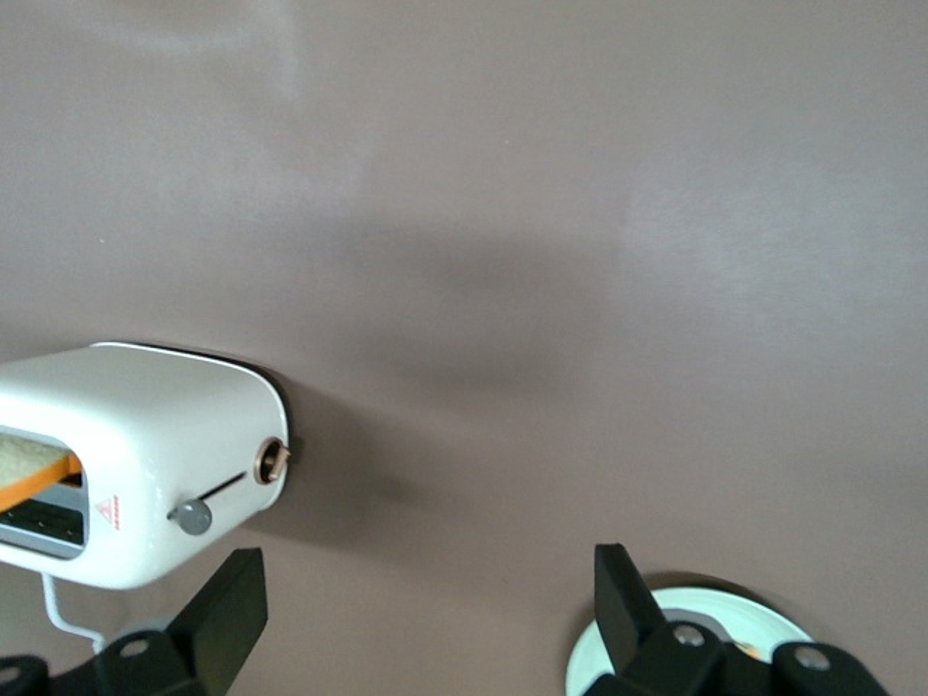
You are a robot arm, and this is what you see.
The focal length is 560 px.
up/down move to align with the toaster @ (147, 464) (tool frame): Down 4.6 cm
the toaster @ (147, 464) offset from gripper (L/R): Left 19.7 cm
